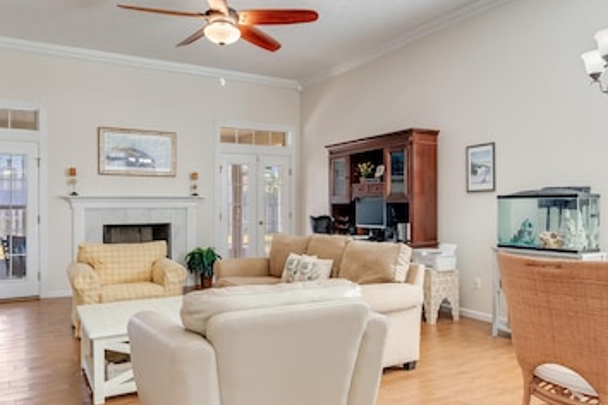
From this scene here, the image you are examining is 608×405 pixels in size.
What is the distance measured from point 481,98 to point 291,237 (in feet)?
8.17

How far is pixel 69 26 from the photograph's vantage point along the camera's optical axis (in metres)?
5.97

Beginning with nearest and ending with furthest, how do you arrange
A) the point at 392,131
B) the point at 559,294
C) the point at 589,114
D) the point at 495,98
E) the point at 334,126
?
the point at 559,294, the point at 589,114, the point at 495,98, the point at 392,131, the point at 334,126

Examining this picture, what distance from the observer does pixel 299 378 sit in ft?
6.63

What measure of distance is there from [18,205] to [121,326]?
4.14 m

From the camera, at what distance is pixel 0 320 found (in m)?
5.40

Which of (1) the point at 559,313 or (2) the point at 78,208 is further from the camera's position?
(2) the point at 78,208

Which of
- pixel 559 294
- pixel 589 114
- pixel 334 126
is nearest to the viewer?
pixel 559 294

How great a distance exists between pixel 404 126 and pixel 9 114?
4.99m

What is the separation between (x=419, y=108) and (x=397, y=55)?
866 millimetres

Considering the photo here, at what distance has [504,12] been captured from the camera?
493cm

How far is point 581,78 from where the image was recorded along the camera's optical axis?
13.8ft

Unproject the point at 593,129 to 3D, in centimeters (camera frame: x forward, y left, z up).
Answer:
(412, -242, 61)

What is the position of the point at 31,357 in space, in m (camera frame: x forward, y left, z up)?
(4.08, 2.16, -1.24)

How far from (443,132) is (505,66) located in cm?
102

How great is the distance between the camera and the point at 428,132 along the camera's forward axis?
5650mm

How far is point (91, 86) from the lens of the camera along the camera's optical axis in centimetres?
698

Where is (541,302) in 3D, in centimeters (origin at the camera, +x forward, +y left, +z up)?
(197, -95, -40)

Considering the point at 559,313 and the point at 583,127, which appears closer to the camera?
the point at 559,313

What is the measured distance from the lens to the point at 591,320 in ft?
5.97

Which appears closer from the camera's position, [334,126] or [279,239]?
[279,239]

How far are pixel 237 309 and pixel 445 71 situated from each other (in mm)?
4529

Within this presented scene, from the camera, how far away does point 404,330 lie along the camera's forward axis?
12.0 feet
